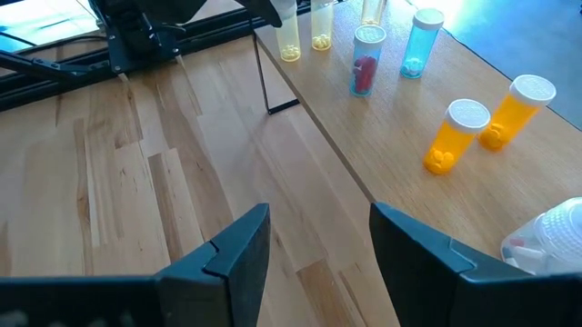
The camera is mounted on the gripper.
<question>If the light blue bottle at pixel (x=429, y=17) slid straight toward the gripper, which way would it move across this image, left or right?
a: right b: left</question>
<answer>b: left</answer>
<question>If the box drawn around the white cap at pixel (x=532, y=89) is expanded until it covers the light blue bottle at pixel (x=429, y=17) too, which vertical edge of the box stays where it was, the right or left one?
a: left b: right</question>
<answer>b: right</answer>
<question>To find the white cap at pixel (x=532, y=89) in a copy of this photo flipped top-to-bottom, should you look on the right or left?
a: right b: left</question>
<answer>a: right</answer>
